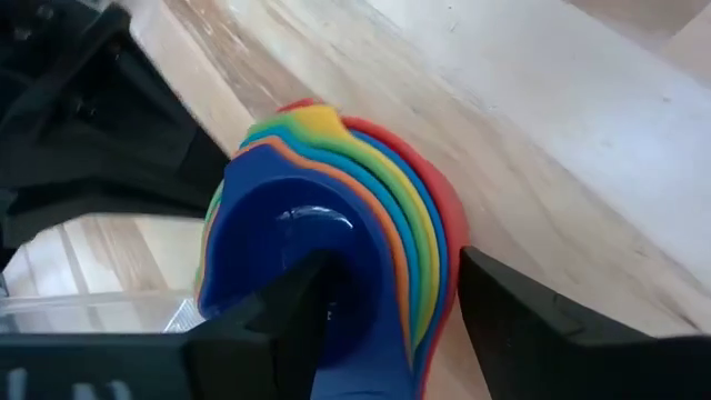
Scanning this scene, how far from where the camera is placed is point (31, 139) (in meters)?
0.090

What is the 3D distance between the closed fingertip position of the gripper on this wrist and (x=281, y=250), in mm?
34

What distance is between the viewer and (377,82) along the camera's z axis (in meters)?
0.170

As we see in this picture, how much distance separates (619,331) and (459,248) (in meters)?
0.050

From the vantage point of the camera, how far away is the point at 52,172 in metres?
0.103

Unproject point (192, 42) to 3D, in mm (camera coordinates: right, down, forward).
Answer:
(-113, -108, 243)

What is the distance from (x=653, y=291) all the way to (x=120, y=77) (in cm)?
18.8

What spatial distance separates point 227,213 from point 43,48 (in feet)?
0.201

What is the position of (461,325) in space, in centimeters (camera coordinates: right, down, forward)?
(4.1, 5.0, 14.7)

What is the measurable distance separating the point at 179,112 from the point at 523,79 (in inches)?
5.07

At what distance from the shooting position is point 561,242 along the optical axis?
129 millimetres

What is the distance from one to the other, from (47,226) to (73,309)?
25.8cm

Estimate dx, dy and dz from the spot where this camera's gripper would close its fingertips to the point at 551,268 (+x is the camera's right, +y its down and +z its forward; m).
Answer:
(0.059, 0.006, 0.021)

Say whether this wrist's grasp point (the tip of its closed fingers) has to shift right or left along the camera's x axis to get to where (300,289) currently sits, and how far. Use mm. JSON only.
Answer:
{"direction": "left", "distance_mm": 23}

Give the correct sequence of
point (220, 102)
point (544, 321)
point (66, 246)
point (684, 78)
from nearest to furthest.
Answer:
1. point (544, 321)
2. point (684, 78)
3. point (220, 102)
4. point (66, 246)

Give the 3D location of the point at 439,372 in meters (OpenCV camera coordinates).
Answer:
(0.033, 0.071, 0.150)

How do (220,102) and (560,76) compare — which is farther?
(220,102)

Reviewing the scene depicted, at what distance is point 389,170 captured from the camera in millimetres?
95

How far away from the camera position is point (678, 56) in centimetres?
11.4

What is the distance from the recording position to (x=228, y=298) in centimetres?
10.7

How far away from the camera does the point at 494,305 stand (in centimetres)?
8.0

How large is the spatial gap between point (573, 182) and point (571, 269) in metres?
0.031

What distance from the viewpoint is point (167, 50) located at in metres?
0.259

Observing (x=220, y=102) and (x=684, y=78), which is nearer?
(x=684, y=78)

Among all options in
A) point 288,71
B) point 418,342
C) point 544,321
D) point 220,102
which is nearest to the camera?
point 544,321

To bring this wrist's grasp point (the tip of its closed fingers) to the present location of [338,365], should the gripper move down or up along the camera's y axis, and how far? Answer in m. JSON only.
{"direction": "down", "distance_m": 0.025}
